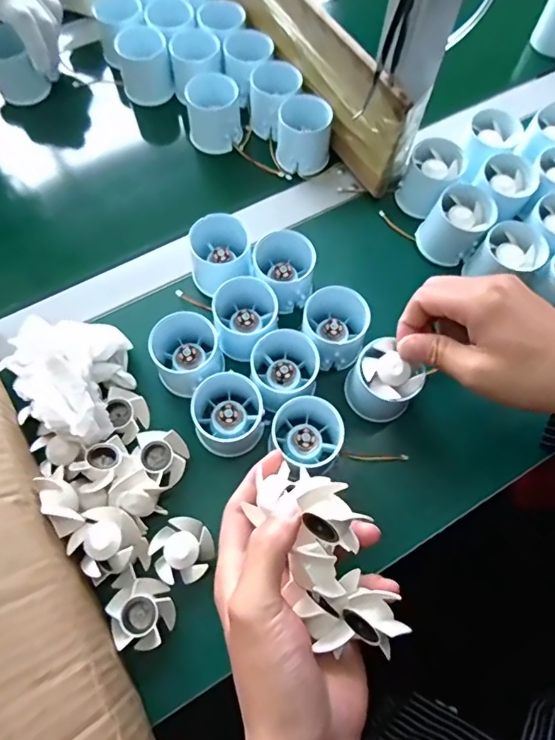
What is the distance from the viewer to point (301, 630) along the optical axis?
0.781 feet

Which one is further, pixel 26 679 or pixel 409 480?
pixel 409 480

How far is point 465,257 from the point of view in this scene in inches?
17.32

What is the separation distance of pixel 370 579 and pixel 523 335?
0.558 feet

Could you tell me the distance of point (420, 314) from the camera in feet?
1.08

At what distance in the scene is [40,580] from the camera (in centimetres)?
27.6

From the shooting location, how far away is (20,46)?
0.48m

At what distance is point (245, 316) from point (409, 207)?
0.21 metres

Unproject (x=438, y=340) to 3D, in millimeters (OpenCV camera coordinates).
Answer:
(112, -21, 326)

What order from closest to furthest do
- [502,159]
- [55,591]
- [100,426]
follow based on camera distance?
[55,591] < [100,426] < [502,159]

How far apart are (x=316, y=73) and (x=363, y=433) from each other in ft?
1.15

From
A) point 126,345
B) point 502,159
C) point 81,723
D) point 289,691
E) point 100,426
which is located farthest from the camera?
point 502,159

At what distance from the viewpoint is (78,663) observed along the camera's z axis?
0.27 metres

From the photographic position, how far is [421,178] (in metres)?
0.44

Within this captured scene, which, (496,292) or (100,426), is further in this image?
(100,426)

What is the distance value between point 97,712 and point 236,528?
11.9 cm

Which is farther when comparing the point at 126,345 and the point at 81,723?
the point at 126,345

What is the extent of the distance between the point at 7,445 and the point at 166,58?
0.43m

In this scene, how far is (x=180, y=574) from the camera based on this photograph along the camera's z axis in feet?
1.11

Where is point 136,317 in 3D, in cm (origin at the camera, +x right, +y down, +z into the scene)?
(-12.5, -4.7, 42.0)

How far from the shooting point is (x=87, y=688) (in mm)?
260

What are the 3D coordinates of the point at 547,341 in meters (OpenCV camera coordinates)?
(0.162, -0.017, 0.283)

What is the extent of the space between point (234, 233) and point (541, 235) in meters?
0.26
